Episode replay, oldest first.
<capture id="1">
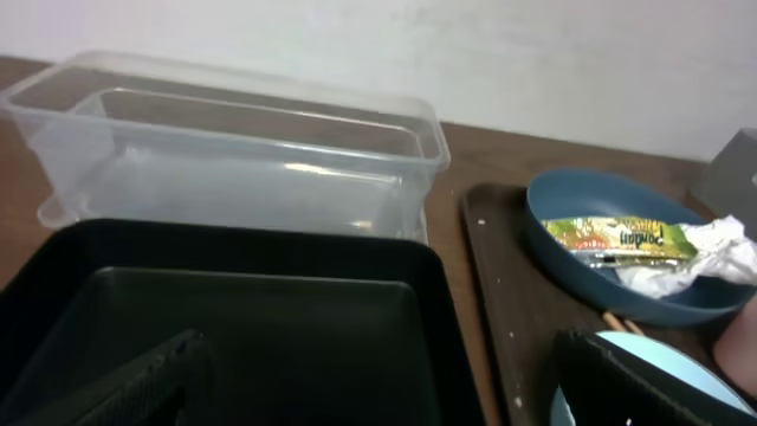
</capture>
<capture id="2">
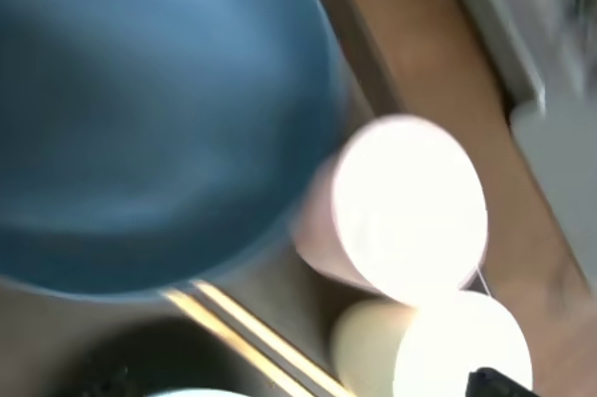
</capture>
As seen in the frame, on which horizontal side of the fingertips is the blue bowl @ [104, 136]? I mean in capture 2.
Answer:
Left.
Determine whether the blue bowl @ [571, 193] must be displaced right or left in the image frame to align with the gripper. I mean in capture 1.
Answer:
Left.
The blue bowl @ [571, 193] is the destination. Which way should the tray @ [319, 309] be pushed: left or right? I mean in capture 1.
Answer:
Right.
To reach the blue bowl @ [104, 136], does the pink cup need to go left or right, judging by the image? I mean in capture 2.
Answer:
Left.
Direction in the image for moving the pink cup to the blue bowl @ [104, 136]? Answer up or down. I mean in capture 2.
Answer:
Up.
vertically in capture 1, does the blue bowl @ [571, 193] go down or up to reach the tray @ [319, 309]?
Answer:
Down.
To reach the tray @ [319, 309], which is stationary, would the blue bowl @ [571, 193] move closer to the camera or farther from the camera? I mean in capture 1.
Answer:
Closer.
